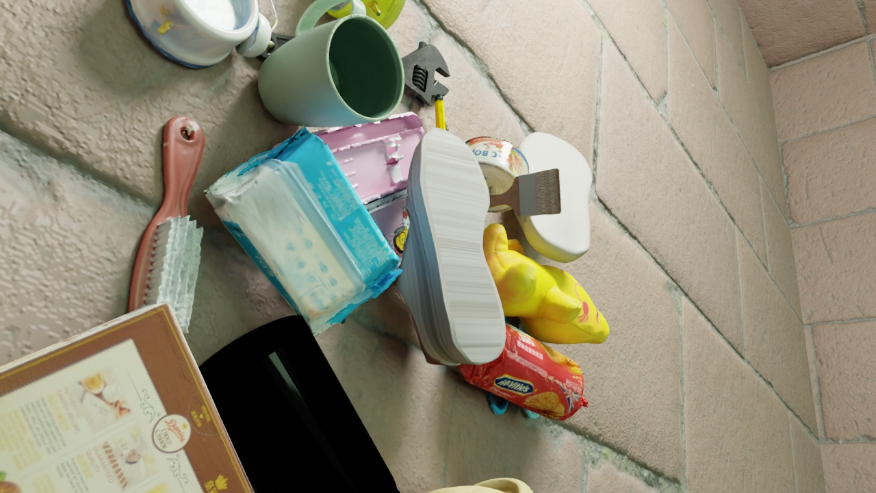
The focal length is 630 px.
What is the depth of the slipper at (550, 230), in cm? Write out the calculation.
Edge pixels: (553, 135), (552, 260)
True span across the view: about 16.3 cm
Apparent span = sqrt((553 - 552)^2 + (260 - 135)^2) = 125 px
Depth = focal length * true span / apparent span = 630 * 16.3 / 125 = 82.2 cm
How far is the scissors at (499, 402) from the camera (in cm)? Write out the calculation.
Edge pixels: (511, 317), (527, 418)
True span across the view: about 12.1 cm
Apparent span = sqrt((527 - 511)^2 + (418 - 317)^2) = 102 px
Depth = focal length * true span / apparent span = 630 * 12.1 / 102 = 74.7 cm
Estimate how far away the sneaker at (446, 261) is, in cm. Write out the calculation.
Edge pixels: (432, 128), (462, 364)
True span across the view: about 22.7 cm
Apparent span = sqrt((462 - 432)^2 + (364 - 128)^2) = 238 px
Depth = focal length * true span / apparent span = 630 * 22.7 / 238 = 60.1 cm
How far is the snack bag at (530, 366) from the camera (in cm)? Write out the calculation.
Edge pixels: (459, 365), (567, 418)
True span across the view: about 13.1 cm
Apparent span = sqrt((567 - 459)^2 + (418 - 365)^2) = 120 px
Depth = focal length * true span / apparent span = 630 * 13.1 / 120 = 68.8 cm
